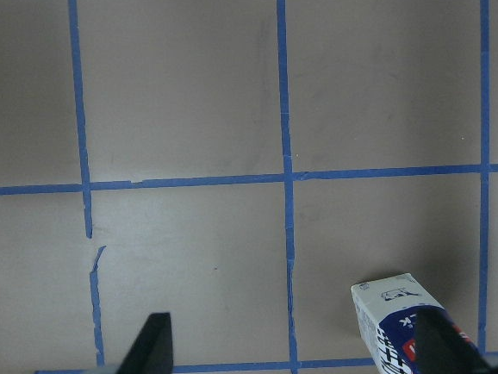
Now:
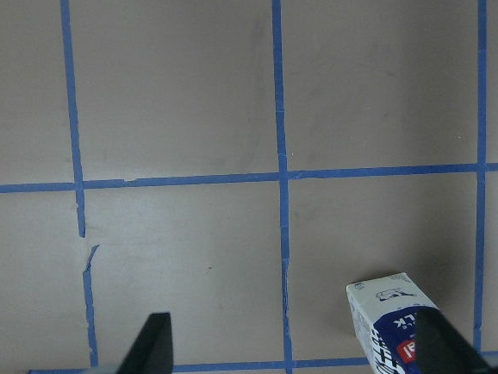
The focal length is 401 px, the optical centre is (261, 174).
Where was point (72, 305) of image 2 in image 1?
[79, 306]
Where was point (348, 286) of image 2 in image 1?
[353, 286]
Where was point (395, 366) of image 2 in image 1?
[400, 365]
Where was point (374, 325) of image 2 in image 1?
[379, 324]
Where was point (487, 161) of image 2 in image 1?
[490, 162]
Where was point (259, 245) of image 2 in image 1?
[265, 245]
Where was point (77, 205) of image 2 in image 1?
[85, 206]
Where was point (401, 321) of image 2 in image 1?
[407, 320]
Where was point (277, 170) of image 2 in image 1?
[282, 171]
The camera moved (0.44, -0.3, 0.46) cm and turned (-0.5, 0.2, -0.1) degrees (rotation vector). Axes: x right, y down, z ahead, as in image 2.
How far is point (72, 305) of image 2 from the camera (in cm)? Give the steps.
Match in image 1: (79, 306)
Lens distortion: small
With the camera's turn undone = (79, 306) rotated by (0.5, -0.2, 0.1) degrees = (78, 302)
Parallax in x = 78 - 72 = 6 px, too small to triangulate
Depth by eye ~ 49.7 cm
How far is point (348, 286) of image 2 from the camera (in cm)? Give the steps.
Match in image 1: (353, 286)
Lens distortion: small
With the camera's turn undone = (353, 286) rotated by (0.5, -0.2, 0.1) degrees = (351, 282)
Parallax in y = 282 - 286 = -4 px, too small to triangulate
Depth by eye ~ 49.2 cm
